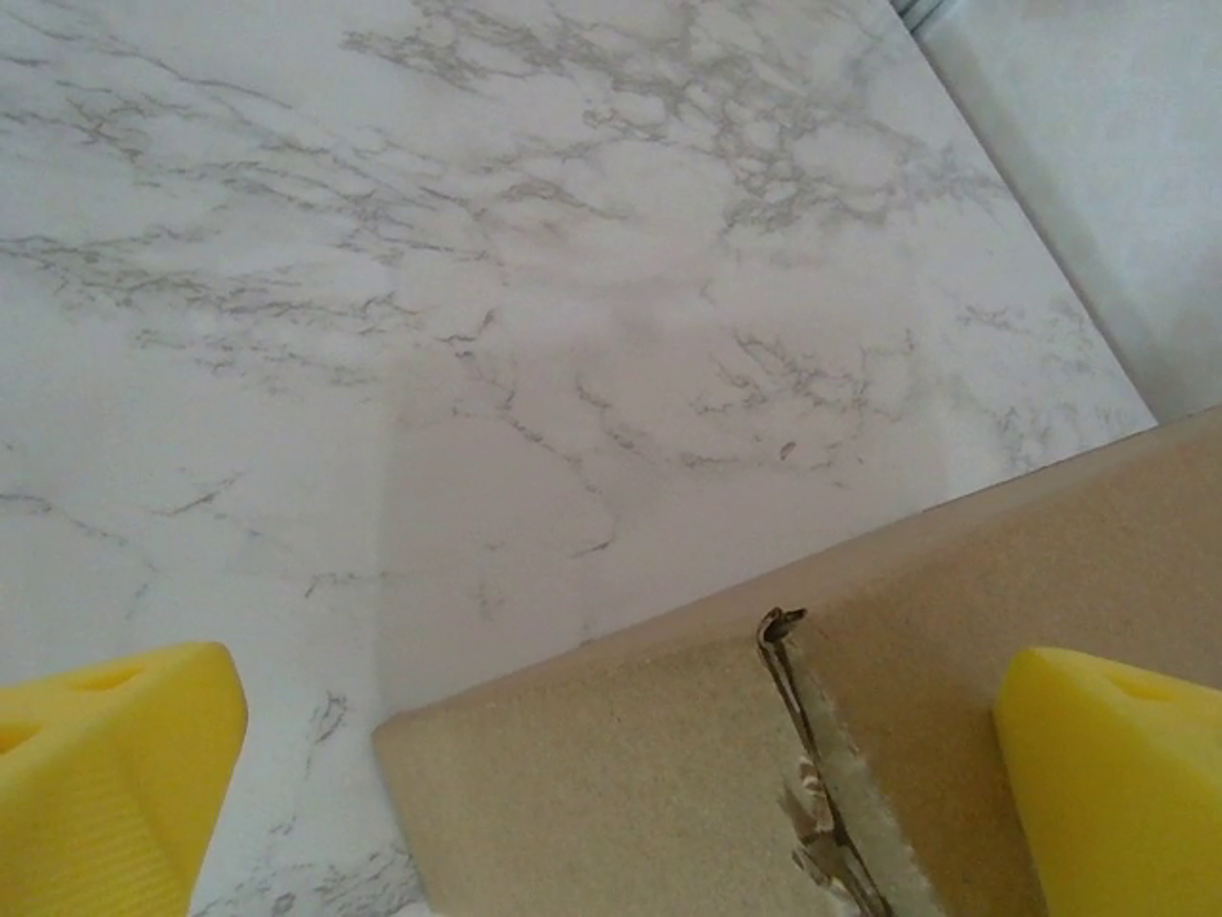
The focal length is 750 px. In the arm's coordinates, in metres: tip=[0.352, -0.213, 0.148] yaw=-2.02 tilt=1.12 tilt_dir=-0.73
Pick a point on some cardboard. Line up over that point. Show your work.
Cardboard: at (608, 778)
Where the gripper would land: (359, 787)
Gap right in the image: about 0.015 m
Gap up in the image: about -0.007 m
Image right, in the arm's axes = (cos(yaw), sin(yaw)) = (cos(-2.02), sin(-2.02)) = (-0.434, -0.901)
Image up, in the arm's axes = (-sin(yaw), cos(yaw)) = (0.901, -0.434)
Move = gap right * image right + gap up * image up = 0.015 * (-0.434, -0.901) + (-0.007) * (0.901, -0.434) = (-0.013, -0.010) m
New position = tip + move = (0.352, -0.213) + (-0.013, -0.010) = (0.339, -0.223) m
Length of the move = sqrt((-0.013)^2 + (-0.010)^2) = 0.016 m
Already lined up (within 0.02 m)? 0.016 < 0.02, so yes
